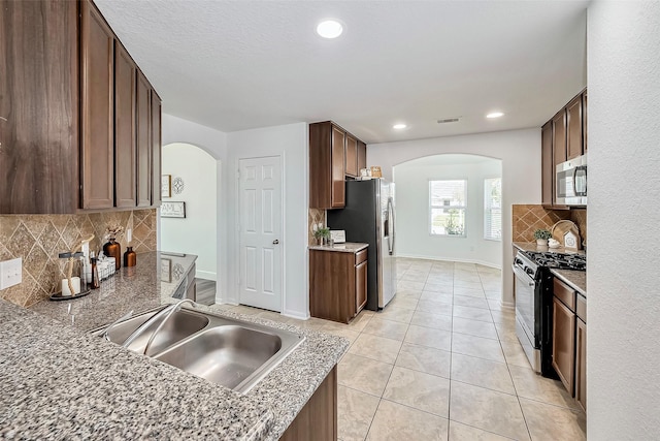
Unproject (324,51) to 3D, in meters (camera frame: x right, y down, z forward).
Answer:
(-0.04, -1.11, 1.86)

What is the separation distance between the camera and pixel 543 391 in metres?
2.15

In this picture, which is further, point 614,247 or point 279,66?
point 279,66

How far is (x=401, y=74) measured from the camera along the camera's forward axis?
7.22 feet

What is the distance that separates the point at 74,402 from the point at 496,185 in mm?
6997

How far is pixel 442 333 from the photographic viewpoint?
123 inches

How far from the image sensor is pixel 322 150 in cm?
352

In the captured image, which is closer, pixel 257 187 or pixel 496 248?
pixel 257 187

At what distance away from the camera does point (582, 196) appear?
2186 millimetres

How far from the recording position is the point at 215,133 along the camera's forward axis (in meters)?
3.84

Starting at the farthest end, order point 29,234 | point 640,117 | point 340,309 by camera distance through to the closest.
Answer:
point 340,309
point 29,234
point 640,117

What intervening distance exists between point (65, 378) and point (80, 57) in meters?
1.33

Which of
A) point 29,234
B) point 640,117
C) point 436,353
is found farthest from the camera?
point 436,353

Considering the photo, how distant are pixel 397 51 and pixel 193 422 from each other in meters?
2.12

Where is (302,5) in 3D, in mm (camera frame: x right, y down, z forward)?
(-139, -1092, 1443)

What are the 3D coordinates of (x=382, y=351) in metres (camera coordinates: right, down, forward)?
(0.50, 1.27, 2.74)

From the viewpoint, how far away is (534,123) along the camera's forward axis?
349 cm

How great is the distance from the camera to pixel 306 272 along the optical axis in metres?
3.58

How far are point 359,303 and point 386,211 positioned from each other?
1307 millimetres

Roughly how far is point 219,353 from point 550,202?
150 inches

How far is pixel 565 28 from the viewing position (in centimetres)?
163

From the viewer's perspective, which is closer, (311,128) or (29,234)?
(29,234)

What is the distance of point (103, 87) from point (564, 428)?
10.8 feet
